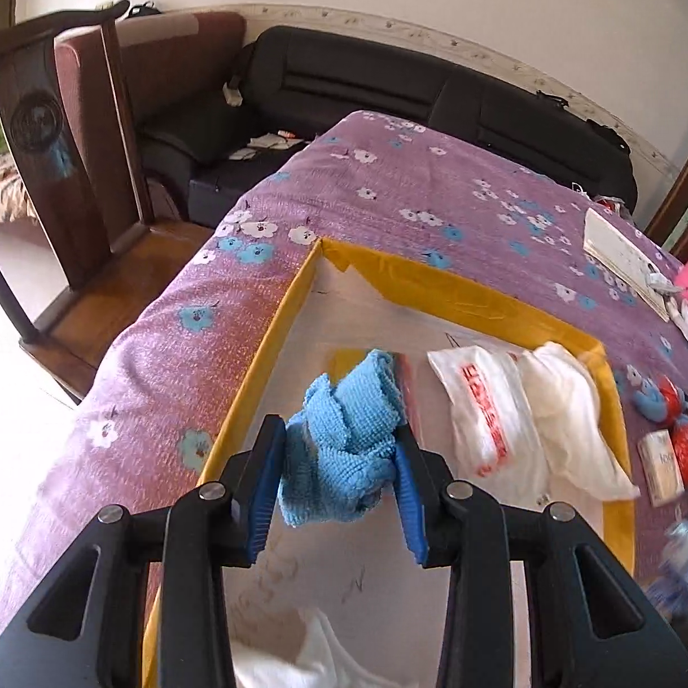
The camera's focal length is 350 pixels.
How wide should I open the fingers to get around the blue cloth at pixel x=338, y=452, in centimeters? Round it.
about 3 centimeters

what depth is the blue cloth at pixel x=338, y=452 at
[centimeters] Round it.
about 10 centimeters

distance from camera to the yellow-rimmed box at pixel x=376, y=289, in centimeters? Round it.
about 23 centimeters

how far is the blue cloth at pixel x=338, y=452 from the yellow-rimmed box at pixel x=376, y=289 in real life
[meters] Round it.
about 0.15 meters

